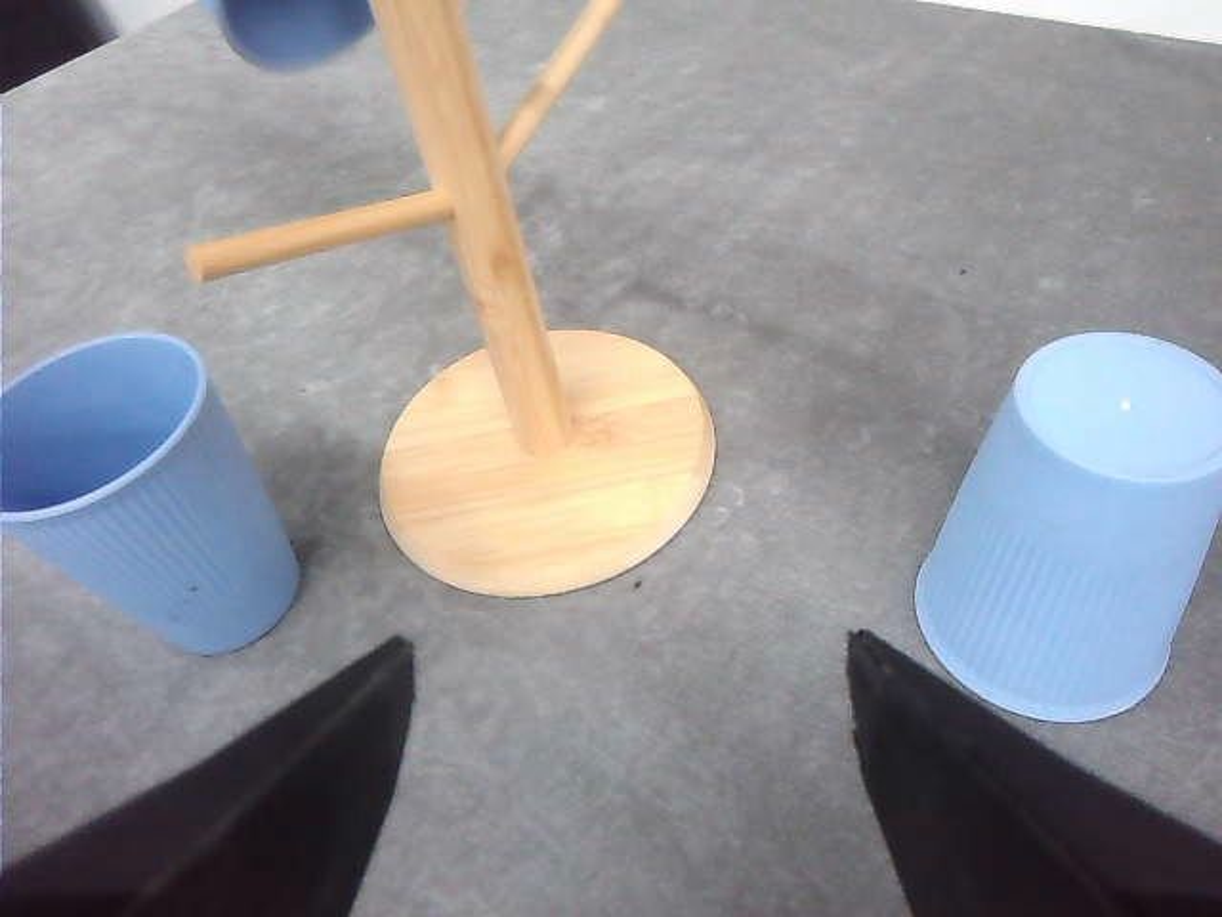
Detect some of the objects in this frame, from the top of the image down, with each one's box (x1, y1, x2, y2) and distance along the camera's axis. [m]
- wooden mug tree: [187, 0, 714, 596]; 0.370 m
- blue ribbed cup: [915, 332, 1222, 722]; 0.247 m
- blue ribbed cup: [0, 334, 300, 653]; 0.332 m

